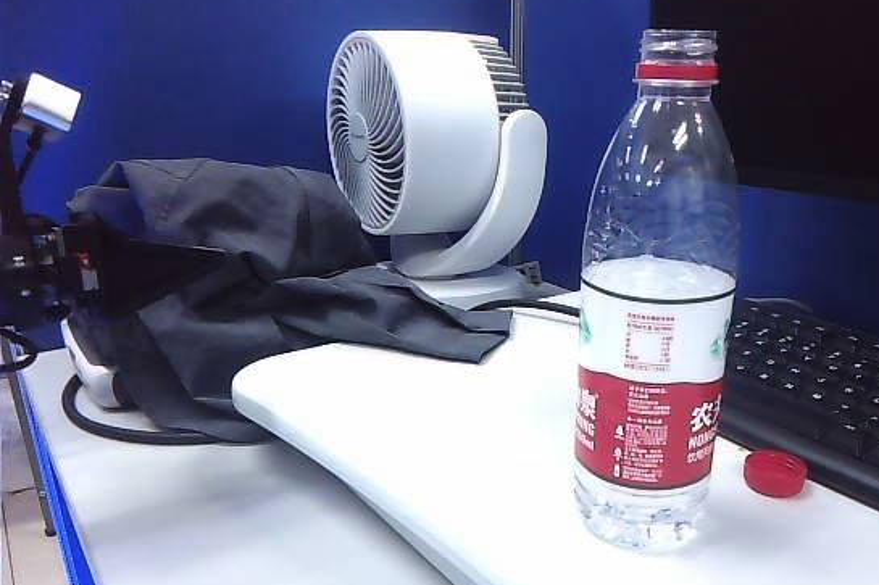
Seen from the camera, in which direction would pushing the red cap at (776,472) sideways never bring it nearer to the white fan: right or left?
Right.
If you wanted to hide one of these under the other, which would go on top, the bottle at (662,231) or the red cap at (776,472)?
The bottle.
If the bottle at (662,231) were packed so it is in the same image column as the white fan, would that mean pushing it left?
Yes.
If the camera were level and pointing due south, would the bottle at (662,231) be toward the east or west?
West.
In a depth map from this camera where larger values mean farther, would the red cap at (776,472) have a larger value than the white fan?
No.
Which of the red cap at (776,472) or the bottle at (662,231) would be the wrong answer to 'which is bigger in real life?'
The red cap.
